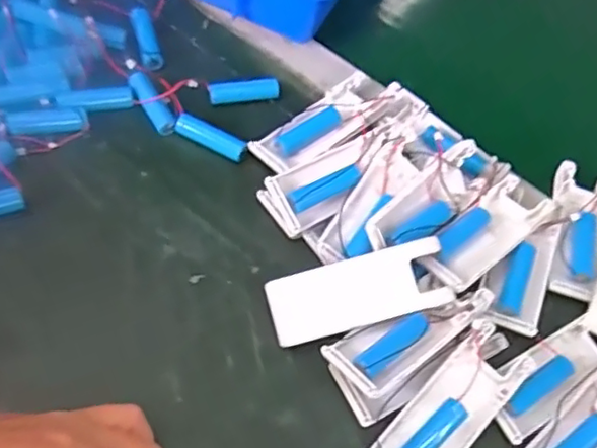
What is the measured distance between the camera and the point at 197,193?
39.9 cm

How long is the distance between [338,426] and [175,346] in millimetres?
103

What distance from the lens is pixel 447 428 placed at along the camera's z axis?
1.084ft

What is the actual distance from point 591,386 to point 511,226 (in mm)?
106

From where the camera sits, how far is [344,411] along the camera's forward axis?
0.341m

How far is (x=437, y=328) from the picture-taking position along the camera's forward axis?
35.3 cm

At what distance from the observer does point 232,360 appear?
0.352 m

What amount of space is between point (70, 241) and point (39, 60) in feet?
0.476

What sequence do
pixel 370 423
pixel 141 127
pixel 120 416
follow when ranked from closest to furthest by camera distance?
pixel 120 416
pixel 370 423
pixel 141 127

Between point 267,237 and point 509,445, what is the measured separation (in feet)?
0.612

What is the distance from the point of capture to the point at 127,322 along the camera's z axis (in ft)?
1.164

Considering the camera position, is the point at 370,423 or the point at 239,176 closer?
the point at 370,423

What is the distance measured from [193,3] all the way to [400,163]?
0.665ft

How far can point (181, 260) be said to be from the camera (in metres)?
0.372

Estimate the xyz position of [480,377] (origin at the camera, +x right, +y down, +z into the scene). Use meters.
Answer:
(0.103, 0.087, 0.344)

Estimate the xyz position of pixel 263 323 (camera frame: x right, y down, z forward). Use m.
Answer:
(-0.021, 0.060, 0.363)

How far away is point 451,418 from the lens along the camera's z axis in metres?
0.332

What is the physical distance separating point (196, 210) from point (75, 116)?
0.103 metres

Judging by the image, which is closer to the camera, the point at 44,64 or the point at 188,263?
the point at 188,263

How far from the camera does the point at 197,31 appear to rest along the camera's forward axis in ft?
1.518

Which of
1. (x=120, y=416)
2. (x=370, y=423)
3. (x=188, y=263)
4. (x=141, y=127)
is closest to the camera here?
(x=120, y=416)

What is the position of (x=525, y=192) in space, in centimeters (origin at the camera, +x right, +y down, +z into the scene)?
(15.7, -2.2, 42.0)

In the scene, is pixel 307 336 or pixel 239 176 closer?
pixel 307 336
